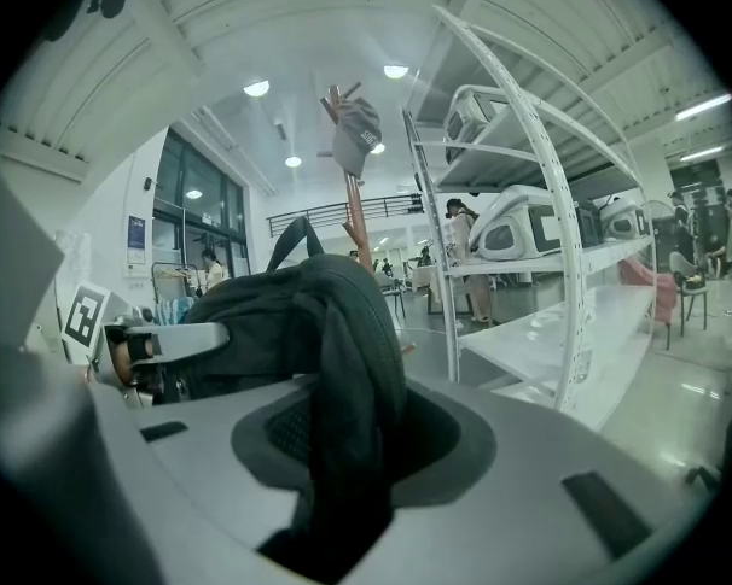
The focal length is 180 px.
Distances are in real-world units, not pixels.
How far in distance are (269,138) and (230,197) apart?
2.109m

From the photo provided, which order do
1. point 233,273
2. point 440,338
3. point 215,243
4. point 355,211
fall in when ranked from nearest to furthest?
point 355,211 < point 440,338 < point 215,243 < point 233,273

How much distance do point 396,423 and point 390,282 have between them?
3113mm

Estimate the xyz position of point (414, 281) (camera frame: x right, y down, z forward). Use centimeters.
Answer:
(71.6, -15.7, 260.7)

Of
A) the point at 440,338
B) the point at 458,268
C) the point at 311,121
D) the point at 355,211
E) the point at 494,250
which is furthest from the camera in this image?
the point at 311,121

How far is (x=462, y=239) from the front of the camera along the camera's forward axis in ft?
5.980

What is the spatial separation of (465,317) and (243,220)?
21.036ft

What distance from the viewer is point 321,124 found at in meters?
3.300

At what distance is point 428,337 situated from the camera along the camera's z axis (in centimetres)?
195.1

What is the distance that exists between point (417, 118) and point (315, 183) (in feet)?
17.537

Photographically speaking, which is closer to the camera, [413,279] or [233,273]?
[413,279]

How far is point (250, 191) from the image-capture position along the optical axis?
464.0 cm

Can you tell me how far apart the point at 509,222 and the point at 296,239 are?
0.595 m

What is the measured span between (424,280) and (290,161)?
4.910 metres

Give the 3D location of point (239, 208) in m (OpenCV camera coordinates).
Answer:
(-3.997, -2.643, 4.710)

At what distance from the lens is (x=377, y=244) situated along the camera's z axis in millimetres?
5280

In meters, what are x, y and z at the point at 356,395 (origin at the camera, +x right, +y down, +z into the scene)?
(-0.004, 0.050, 0.082)

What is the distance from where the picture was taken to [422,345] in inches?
70.94

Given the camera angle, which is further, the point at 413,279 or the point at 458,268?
the point at 413,279

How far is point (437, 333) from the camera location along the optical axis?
1986 mm

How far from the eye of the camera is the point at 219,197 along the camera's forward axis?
146.42 inches

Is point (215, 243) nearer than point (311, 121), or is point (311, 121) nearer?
point (311, 121)

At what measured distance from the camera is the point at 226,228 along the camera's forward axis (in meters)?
3.970
